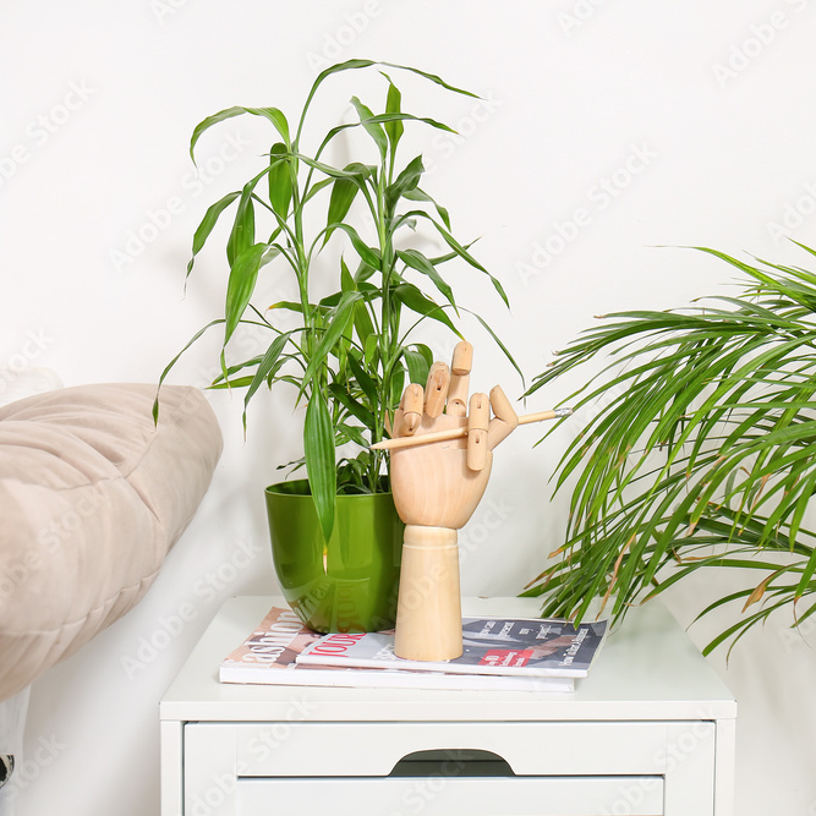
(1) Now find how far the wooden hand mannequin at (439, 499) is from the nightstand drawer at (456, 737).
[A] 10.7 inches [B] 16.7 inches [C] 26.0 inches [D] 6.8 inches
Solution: D
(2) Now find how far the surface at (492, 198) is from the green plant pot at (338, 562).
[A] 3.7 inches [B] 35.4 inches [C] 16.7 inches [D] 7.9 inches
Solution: C
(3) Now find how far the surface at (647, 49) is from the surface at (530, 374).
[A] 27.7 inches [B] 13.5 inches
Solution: B
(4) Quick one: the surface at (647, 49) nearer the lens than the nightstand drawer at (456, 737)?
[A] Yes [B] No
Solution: B
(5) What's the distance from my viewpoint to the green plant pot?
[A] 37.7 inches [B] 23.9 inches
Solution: A
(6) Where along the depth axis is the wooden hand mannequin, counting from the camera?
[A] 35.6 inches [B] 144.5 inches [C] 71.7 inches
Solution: A
